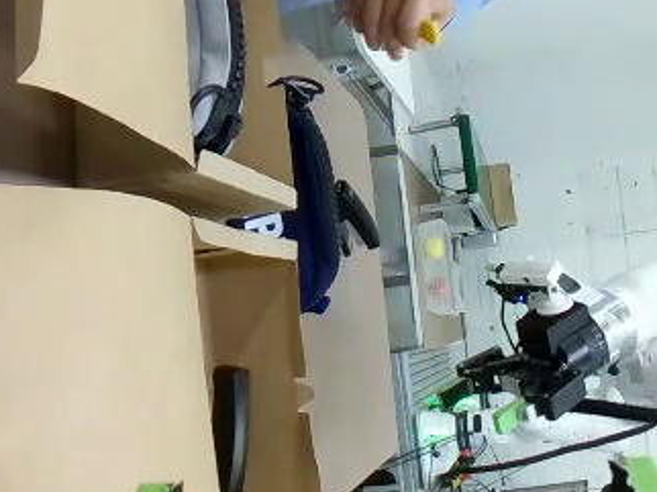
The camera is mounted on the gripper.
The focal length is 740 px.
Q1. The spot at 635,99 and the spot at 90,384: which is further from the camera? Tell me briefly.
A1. The spot at 635,99 sits farther back.

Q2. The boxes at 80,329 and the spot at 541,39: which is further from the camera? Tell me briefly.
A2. The spot at 541,39 sits farther back.

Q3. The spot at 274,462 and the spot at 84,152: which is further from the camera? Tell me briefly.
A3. The spot at 274,462 sits farther back.

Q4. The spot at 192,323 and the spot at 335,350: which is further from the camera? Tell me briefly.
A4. The spot at 335,350 sits farther back.

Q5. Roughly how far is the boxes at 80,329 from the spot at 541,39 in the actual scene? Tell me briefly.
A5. ~3.507 m

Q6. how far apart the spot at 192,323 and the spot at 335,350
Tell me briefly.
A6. About 0.550 m apart.

